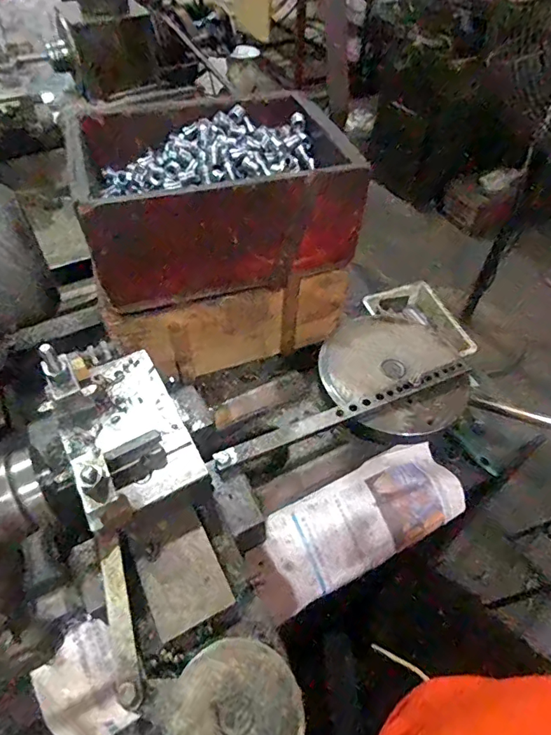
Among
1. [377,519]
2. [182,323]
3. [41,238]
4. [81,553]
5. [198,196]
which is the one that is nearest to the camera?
[81,553]

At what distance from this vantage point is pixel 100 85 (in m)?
1.117

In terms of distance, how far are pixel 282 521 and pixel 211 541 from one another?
15.0cm

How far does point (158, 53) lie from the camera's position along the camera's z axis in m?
1.079

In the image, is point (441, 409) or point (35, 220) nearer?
point (441, 409)

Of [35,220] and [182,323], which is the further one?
[35,220]

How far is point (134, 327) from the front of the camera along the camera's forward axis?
0.626m

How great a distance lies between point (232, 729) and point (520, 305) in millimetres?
2043

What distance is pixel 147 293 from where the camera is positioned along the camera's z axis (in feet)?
1.961

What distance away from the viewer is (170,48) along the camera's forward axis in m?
1.079

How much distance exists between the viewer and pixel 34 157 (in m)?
1.052

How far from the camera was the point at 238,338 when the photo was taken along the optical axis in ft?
2.360

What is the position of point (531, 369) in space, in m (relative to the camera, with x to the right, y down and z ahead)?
(0.977, 0.006, 1.790)

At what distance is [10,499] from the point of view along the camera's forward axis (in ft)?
1.236

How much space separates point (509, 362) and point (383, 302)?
3.915 ft

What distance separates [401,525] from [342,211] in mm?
413

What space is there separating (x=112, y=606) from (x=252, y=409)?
27.1cm

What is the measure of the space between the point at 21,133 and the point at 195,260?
705 millimetres

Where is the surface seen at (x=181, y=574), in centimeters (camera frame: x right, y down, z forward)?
(-8.5, 18.7, 42.3)

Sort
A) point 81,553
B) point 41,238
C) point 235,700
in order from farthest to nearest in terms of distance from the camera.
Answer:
point 41,238 > point 81,553 > point 235,700

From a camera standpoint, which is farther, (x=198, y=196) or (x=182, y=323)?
(x=182, y=323)

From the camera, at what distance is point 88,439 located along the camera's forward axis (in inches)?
18.26

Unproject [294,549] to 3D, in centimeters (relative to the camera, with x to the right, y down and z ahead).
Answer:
(2.3, 22.0, 56.8)
